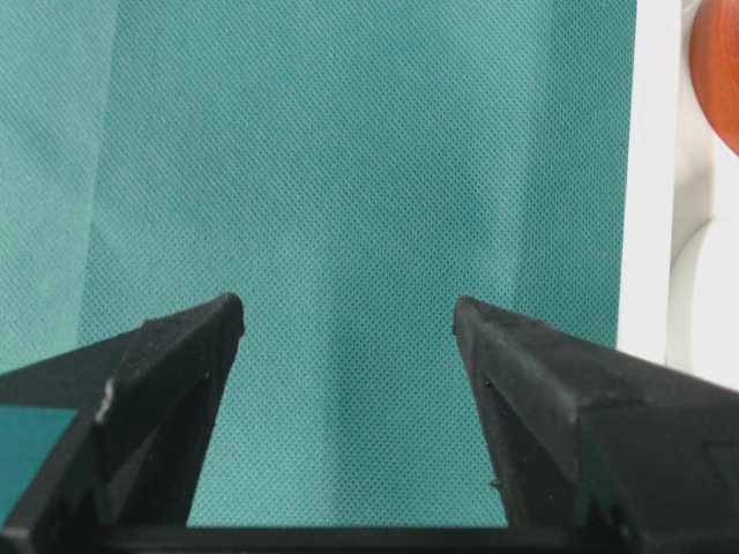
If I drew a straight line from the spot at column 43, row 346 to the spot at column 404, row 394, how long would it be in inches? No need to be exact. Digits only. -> 4
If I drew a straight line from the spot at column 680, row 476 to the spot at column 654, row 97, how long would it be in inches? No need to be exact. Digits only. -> 5
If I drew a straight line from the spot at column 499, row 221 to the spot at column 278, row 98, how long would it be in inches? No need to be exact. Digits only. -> 3
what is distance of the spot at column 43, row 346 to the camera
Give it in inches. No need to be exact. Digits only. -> 8
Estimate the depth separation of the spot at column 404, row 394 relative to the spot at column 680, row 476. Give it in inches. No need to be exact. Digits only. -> 5
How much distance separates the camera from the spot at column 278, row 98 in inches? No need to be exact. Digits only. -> 8
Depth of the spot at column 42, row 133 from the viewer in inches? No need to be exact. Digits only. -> 8
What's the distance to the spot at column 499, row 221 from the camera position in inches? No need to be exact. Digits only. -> 8
